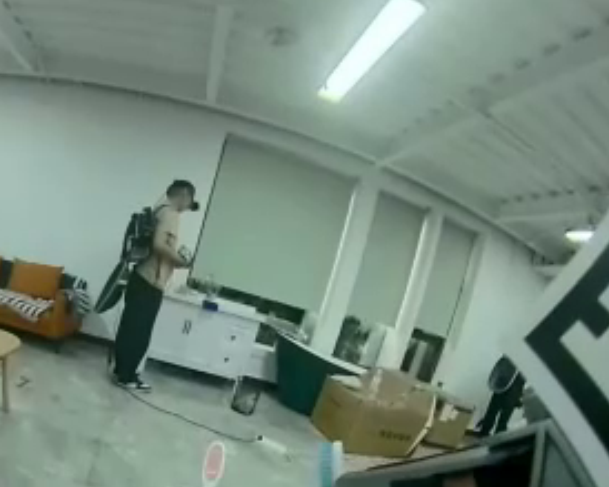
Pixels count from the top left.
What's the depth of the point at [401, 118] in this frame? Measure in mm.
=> That's 3290 millimetres.
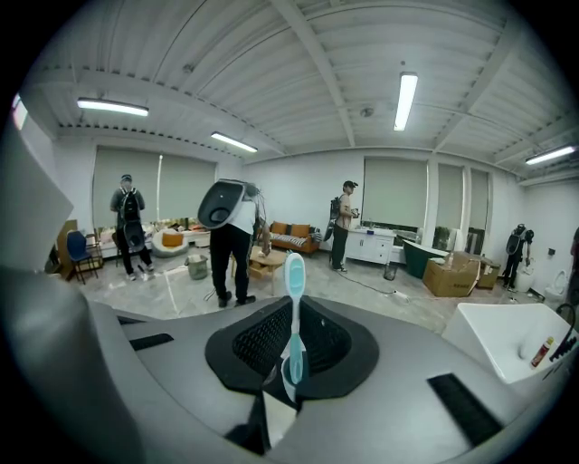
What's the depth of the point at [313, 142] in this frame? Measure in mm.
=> That's 3147 millimetres.
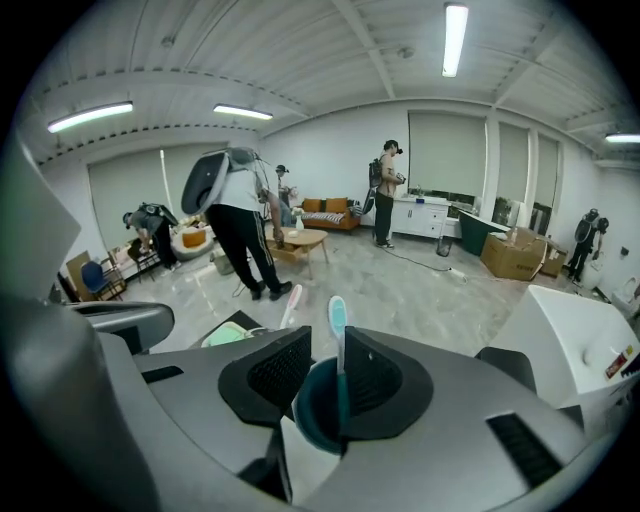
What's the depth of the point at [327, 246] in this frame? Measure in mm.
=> That's 2553 millimetres.
